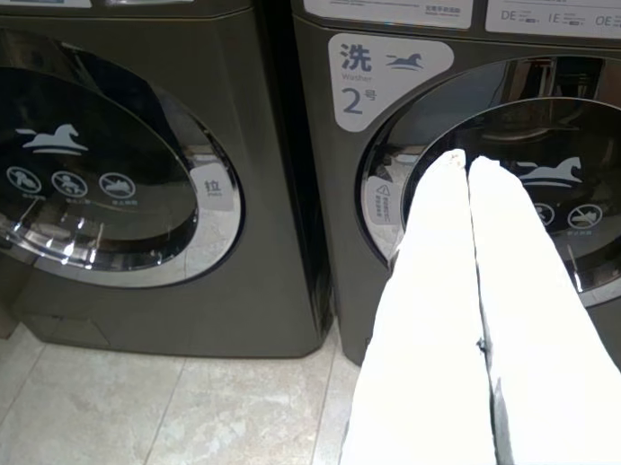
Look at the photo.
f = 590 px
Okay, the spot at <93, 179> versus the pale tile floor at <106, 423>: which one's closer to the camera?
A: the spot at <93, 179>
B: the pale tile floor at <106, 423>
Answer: A
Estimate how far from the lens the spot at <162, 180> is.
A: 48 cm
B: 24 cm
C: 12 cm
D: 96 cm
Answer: D
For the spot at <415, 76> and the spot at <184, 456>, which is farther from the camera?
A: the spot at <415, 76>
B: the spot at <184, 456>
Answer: B
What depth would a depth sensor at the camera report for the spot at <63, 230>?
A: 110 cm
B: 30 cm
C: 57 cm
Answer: A
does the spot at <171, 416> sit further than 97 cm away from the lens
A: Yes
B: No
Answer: A
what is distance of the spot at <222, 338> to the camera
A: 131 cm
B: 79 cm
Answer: A
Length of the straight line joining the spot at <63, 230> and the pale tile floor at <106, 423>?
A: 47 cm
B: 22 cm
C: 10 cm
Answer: A
